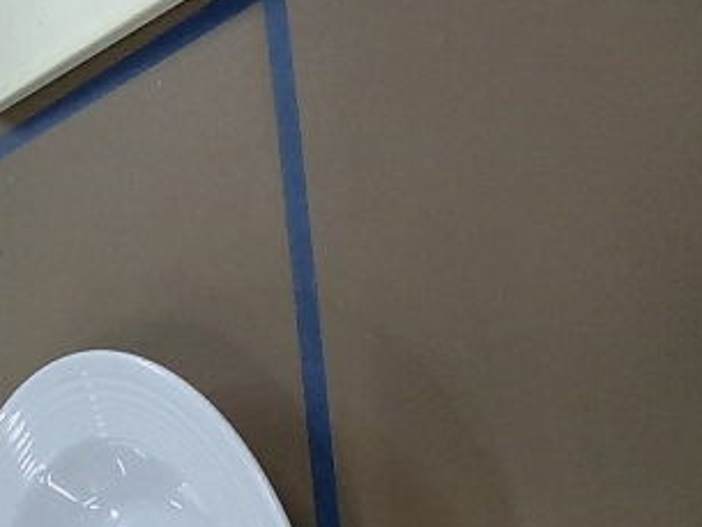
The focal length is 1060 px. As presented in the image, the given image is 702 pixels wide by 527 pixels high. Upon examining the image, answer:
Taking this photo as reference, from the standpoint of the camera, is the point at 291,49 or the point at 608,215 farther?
the point at 291,49

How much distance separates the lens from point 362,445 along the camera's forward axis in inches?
12.38

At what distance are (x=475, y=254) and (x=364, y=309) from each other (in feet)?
0.14

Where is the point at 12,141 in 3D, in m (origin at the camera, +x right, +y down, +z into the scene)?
(-0.150, -0.055, 0.466)

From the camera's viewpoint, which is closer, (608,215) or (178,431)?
(608,215)

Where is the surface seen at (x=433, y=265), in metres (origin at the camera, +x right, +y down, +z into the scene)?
(0.023, 0.001, 0.302)

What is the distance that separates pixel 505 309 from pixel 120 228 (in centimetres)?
17.9

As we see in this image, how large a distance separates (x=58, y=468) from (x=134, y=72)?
0.15 m

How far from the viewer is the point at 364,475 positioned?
0.31m

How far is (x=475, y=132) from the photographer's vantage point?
29.5 cm

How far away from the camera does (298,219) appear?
0.34m

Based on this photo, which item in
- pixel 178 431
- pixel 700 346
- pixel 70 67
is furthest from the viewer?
pixel 70 67

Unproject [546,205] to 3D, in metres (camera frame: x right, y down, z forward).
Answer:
(0.049, -0.014, 0.279)

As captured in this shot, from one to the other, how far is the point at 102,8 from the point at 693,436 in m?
0.28

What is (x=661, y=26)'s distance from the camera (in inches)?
10.33

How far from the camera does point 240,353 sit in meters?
0.35

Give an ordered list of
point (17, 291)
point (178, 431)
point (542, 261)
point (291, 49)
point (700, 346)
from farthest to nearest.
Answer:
point (17, 291) > point (291, 49) > point (178, 431) > point (542, 261) > point (700, 346)

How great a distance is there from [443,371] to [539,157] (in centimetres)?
6.3

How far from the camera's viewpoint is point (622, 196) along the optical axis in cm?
26.5

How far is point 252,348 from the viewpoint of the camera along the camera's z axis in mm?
350

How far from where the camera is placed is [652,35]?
0.26 metres

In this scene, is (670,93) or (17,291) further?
(17,291)

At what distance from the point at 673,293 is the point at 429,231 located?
74mm
